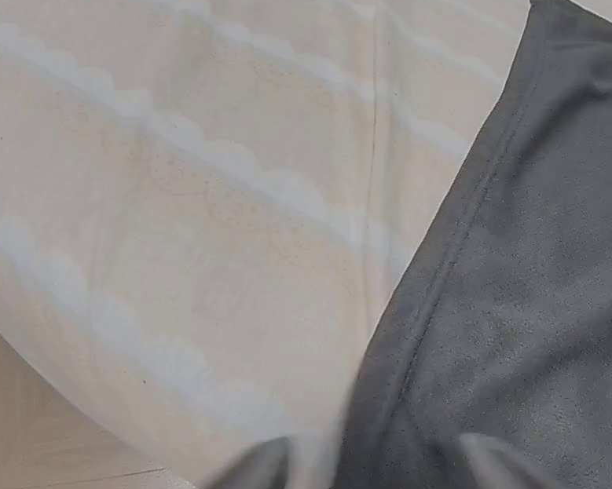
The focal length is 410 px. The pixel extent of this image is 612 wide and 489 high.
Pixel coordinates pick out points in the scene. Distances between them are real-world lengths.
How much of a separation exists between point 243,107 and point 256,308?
0.315 feet

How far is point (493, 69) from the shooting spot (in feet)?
0.741

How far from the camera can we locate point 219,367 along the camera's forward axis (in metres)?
0.129

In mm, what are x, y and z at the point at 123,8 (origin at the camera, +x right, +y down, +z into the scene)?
(-113, -138, 216)

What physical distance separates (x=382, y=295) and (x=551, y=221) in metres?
0.089

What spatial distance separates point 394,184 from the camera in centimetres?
16.9

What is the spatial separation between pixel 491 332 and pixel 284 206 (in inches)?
3.56

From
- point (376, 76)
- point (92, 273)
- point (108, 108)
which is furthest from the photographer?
point (376, 76)

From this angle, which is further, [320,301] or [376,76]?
[376,76]

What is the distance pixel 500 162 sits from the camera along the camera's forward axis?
0.584ft

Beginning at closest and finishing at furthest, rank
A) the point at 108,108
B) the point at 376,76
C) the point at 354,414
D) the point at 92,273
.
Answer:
the point at 354,414, the point at 92,273, the point at 108,108, the point at 376,76

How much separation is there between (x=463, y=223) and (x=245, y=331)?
95 millimetres

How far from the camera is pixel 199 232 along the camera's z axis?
150 mm

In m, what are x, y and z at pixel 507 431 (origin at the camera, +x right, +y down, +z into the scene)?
(0.063, 0.061, 0.113)

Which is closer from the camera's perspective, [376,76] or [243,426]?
[243,426]

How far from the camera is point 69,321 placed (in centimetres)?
13.9

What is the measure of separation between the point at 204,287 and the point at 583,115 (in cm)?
23.1

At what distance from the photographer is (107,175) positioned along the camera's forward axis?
0.159 meters

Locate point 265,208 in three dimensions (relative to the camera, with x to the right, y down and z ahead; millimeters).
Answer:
(-16, -14, 158)

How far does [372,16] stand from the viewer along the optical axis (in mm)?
237

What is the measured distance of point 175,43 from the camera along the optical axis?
0.661 feet

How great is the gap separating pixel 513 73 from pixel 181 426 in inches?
10.00

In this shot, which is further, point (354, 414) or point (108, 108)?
point (108, 108)
